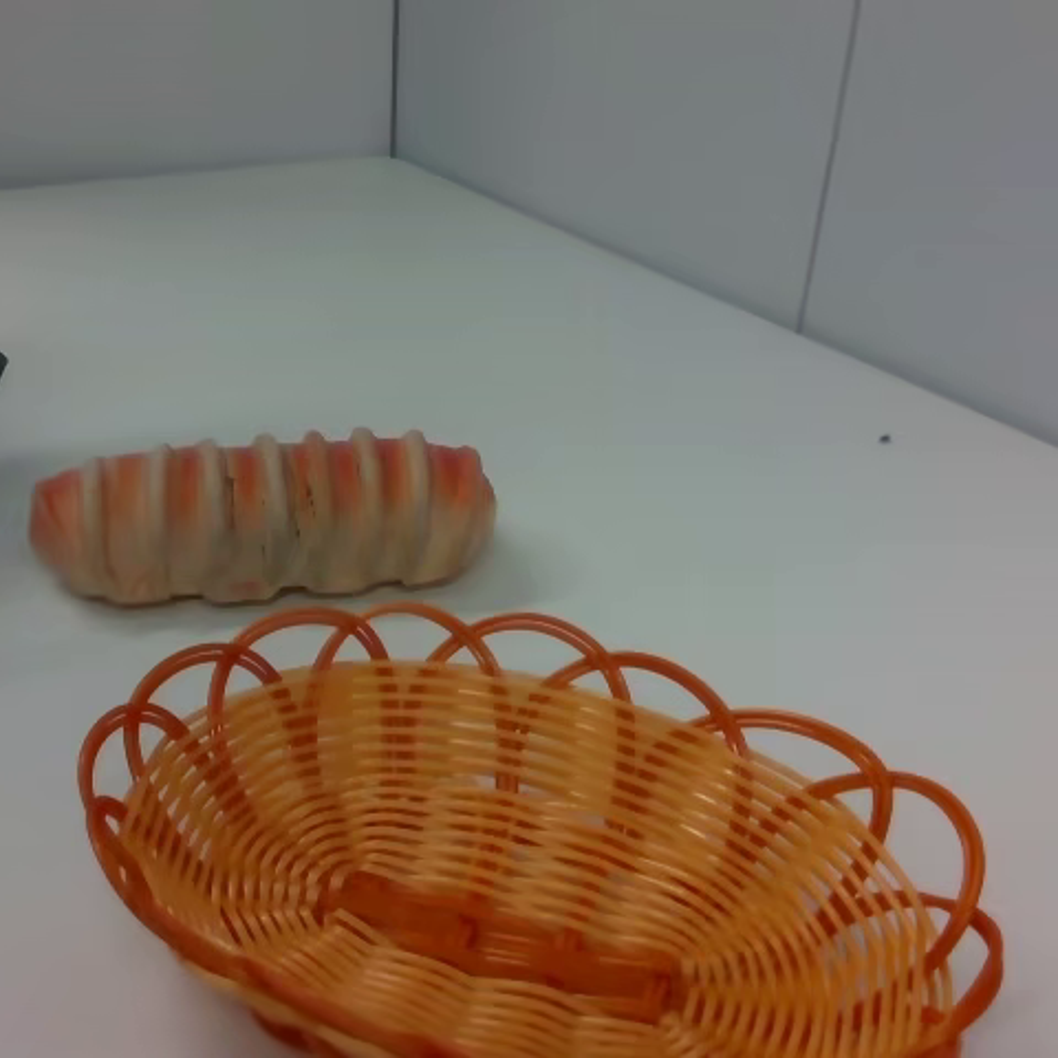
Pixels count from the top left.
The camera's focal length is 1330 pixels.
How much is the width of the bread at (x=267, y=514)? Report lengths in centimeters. 5.0 centimeters
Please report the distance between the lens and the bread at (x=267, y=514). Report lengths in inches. 16.0 inches
